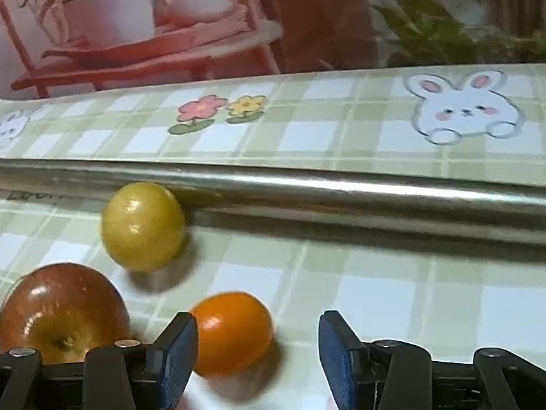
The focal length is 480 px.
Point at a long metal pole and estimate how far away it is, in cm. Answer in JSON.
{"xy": [466, 211], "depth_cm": 20.3}
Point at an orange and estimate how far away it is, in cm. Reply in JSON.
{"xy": [235, 324], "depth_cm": 19.0}
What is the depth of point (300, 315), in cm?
22.1
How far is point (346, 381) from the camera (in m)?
0.10
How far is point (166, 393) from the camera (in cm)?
9.9
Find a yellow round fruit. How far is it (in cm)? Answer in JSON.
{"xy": [142, 220], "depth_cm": 24.4}
